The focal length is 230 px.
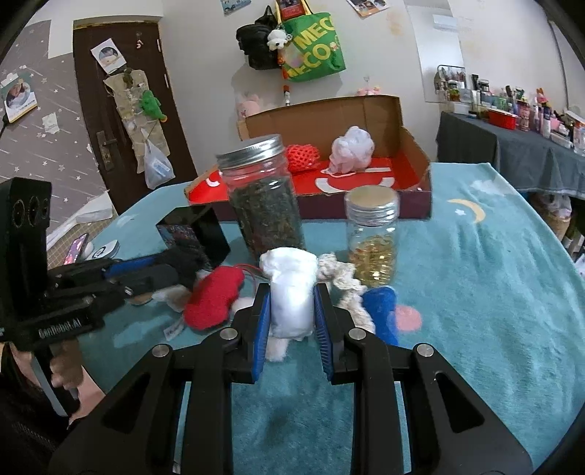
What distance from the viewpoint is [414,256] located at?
19.7 cm

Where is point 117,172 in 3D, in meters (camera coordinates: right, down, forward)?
(-1.072, -0.374, 1.056)

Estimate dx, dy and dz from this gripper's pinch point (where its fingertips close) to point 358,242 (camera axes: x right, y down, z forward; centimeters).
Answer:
(5.0, -3.0, 3.6)

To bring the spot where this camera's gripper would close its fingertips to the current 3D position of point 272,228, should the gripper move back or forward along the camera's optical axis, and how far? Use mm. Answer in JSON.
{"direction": "forward", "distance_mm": 59}

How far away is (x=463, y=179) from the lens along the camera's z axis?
309 millimetres

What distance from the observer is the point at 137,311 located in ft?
0.677

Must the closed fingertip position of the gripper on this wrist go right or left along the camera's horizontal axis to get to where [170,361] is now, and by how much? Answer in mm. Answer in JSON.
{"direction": "left", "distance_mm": 42}

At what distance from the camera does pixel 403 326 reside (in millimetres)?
142

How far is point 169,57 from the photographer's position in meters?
1.184

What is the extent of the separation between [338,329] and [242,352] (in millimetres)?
37

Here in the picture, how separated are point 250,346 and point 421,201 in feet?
0.775

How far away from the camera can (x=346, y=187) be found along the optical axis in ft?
1.151

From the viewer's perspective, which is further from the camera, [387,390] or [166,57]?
[166,57]

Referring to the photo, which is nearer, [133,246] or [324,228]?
[324,228]

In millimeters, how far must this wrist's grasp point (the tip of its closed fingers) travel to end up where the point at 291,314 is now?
21

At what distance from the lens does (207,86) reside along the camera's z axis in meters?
1.297

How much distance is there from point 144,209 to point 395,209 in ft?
2.019

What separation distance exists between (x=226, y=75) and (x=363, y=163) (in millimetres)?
1383

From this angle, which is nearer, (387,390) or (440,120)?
(387,390)

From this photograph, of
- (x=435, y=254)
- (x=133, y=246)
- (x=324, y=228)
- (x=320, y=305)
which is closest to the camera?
(x=320, y=305)

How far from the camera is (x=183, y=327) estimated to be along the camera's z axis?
179 mm

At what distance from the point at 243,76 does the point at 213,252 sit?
143.1cm

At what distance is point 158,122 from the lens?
1.277 m

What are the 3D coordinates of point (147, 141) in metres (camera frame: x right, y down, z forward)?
(-0.939, -0.600, 1.174)

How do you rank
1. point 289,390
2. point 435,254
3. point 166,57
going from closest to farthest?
point 289,390, point 435,254, point 166,57

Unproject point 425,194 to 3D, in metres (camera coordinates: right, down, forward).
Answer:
(0.149, -0.043, 0.216)

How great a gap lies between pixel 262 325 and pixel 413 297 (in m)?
0.135
